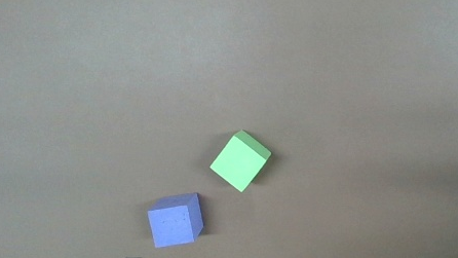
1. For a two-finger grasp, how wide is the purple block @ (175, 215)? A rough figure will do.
3 inches.
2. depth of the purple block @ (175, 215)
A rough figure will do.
23 inches.
